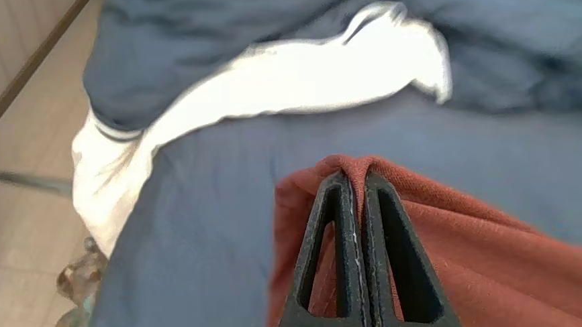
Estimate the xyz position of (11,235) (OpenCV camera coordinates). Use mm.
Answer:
(-792, 207, 1265)

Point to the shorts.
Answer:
(557, 301)

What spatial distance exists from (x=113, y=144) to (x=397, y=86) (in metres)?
0.446

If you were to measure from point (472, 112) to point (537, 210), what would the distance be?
0.654 feet

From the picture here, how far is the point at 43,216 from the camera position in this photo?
132.7cm

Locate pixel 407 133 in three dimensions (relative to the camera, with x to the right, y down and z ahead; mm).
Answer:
(181, -46, 672)

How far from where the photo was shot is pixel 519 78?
0.729 metres

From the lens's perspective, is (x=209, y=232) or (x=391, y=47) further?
(x=391, y=47)

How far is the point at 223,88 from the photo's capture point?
24.71 inches

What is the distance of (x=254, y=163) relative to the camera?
58.3cm

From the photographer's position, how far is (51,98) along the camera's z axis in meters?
1.717

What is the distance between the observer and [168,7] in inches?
23.57

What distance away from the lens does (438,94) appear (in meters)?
0.721

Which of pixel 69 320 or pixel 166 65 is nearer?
pixel 166 65

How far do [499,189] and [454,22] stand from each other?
291mm

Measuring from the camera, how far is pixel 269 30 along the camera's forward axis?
2.137ft

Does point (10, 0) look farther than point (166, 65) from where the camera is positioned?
Yes

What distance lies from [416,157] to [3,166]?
4.480 ft
